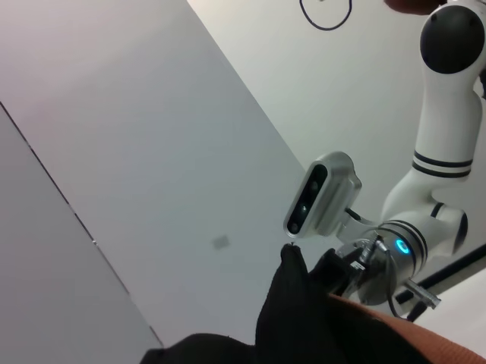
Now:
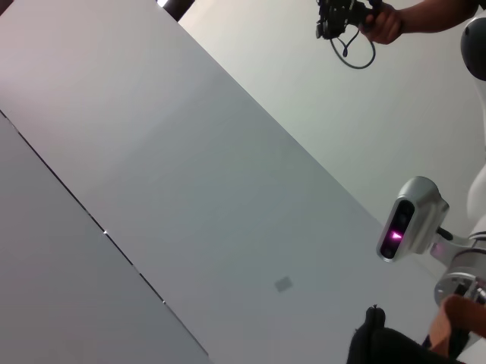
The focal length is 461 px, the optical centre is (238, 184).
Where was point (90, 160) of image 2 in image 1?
[35, 84]
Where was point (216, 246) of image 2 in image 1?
[159, 195]
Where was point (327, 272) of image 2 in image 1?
[264, 237]
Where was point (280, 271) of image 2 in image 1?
[219, 230]
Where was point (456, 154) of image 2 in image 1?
[397, 145]
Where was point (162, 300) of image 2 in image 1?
[93, 240]
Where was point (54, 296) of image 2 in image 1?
out of view
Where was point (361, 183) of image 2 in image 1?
[305, 158]
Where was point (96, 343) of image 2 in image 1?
[19, 275]
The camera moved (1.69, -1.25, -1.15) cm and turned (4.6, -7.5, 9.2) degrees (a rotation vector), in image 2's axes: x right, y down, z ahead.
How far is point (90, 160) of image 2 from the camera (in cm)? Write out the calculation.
Match in image 1: (35, 84)
Lens distortion: small
Corrected for the turn = (35, 84) rotated by (-4.6, 7.5, -9.2) degrees = (96, 153)
Shift in y = 153 - 160 = -7 px, too small to triangulate
Depth ≈ 95.8 cm
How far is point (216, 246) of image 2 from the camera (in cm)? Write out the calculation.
Match in image 1: (159, 195)
Lens distortion: small
Corrected for the turn = (159, 195) rotated by (-4.6, 7.5, -9.2) degrees = (225, 239)
Shift in x = 225 - 216 = 9 px, too small to triangulate
Depth ≈ 87.4 cm
